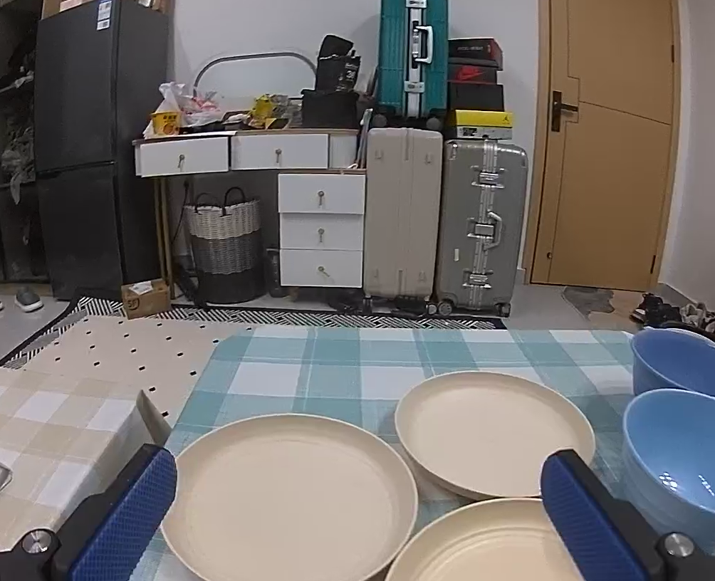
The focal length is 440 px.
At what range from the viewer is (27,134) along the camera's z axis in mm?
2125

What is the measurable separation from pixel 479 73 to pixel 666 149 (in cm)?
153.8

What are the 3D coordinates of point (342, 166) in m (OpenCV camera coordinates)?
(-0.074, -0.609, 2.097)

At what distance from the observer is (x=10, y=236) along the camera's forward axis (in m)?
2.353

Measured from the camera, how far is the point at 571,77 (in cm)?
228.8

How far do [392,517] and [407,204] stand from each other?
72.86 inches

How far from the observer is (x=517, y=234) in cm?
208.4

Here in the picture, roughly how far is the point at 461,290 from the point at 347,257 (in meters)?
0.608

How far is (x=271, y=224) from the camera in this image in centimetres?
239.8

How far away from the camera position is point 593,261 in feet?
8.804

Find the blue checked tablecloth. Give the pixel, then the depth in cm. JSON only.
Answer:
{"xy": [298, 360], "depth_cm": 66.3}

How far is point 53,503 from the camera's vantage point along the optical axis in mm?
441

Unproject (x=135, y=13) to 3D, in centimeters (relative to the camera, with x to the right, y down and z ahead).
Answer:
(-123.9, -159.6, 188.0)

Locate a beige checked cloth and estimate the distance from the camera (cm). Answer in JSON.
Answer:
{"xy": [11, 416], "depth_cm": 59.8}

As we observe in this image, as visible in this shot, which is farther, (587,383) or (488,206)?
(488,206)

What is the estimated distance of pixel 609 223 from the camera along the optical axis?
8.484 feet

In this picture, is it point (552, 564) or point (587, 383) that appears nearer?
point (552, 564)

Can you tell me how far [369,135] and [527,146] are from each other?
1.093 m

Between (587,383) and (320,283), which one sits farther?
(320,283)
